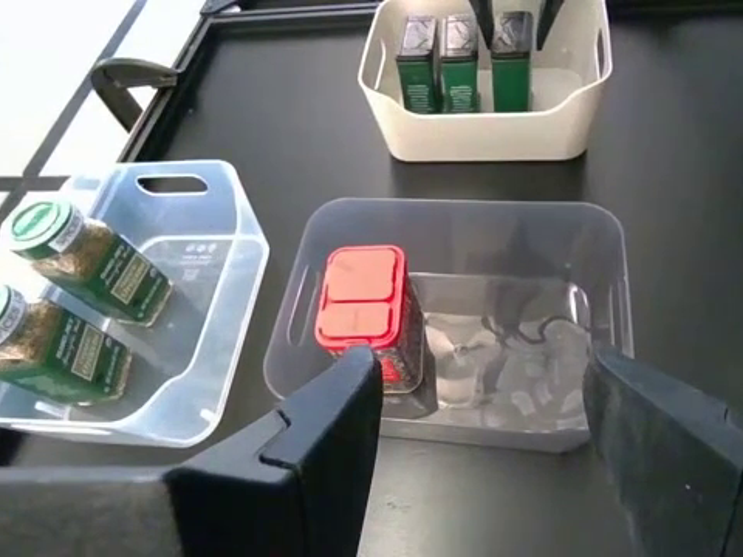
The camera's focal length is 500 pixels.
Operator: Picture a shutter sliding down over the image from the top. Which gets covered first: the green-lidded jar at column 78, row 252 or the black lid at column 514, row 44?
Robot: the black lid
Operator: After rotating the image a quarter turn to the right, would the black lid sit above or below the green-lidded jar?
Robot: below
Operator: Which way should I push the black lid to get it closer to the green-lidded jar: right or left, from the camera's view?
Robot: left
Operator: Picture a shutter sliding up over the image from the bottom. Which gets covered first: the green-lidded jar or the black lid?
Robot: the green-lidded jar
